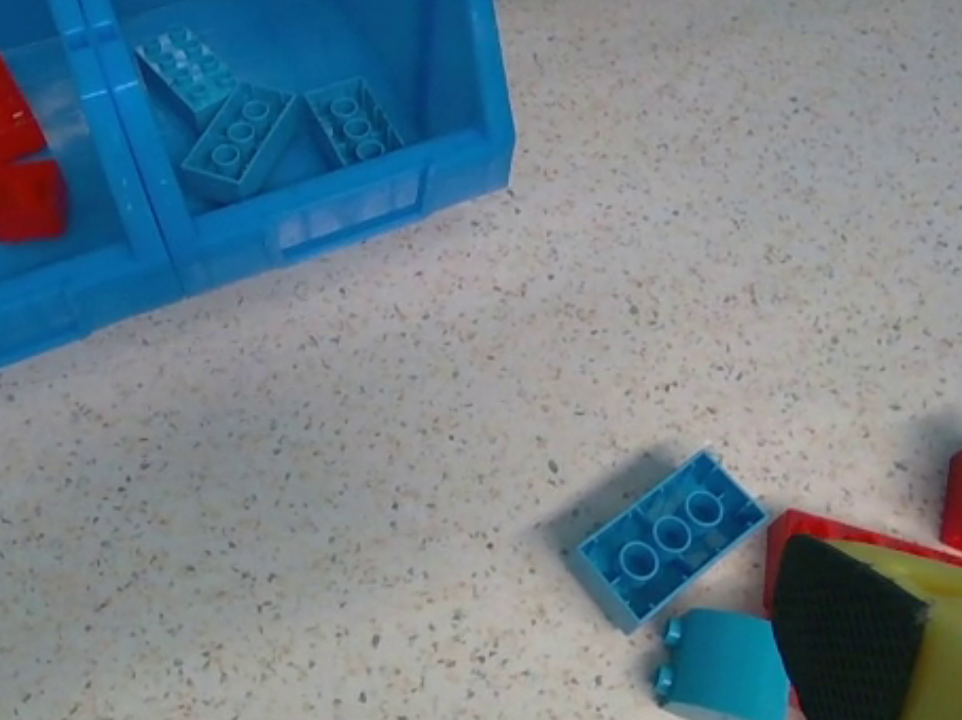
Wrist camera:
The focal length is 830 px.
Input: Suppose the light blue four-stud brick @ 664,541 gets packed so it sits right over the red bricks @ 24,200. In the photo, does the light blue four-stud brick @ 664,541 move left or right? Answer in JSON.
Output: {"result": "left"}
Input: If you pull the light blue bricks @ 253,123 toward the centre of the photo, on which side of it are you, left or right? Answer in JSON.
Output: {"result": "right"}
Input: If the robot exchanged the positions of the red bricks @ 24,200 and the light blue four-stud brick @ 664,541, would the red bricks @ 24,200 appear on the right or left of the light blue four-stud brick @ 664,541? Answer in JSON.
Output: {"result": "right"}
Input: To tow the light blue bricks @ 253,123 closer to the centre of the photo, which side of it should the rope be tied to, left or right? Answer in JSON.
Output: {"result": "right"}
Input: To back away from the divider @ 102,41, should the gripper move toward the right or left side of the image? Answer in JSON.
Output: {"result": "right"}
